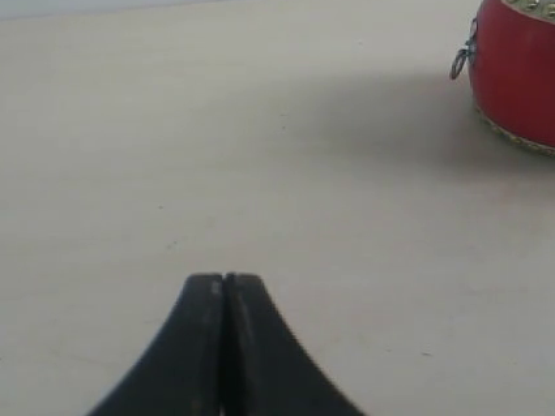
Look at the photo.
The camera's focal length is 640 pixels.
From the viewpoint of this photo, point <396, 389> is 0.31 meters away.
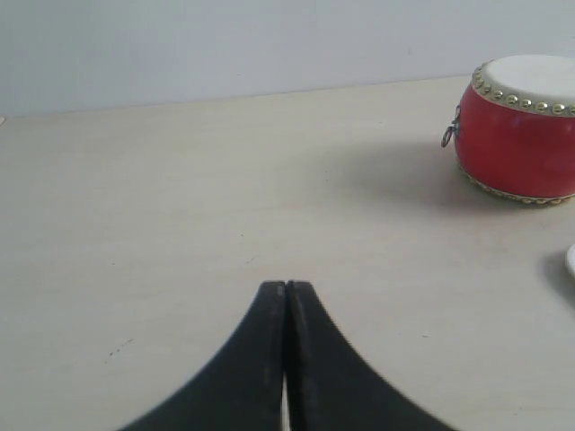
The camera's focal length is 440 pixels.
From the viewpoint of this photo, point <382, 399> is 0.07 meters away.
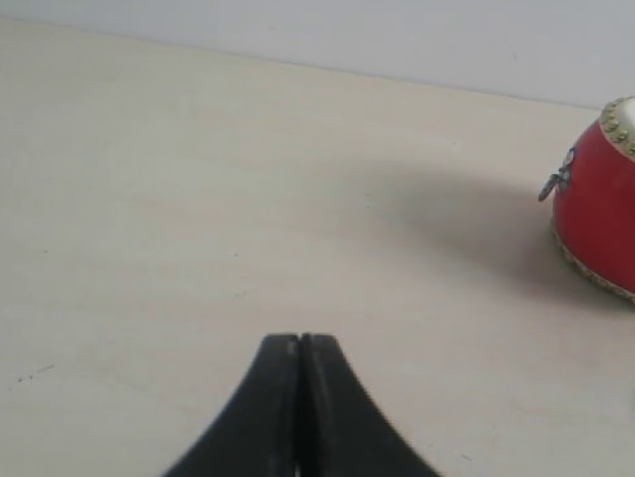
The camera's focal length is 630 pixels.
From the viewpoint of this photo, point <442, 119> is 0.62 meters away.
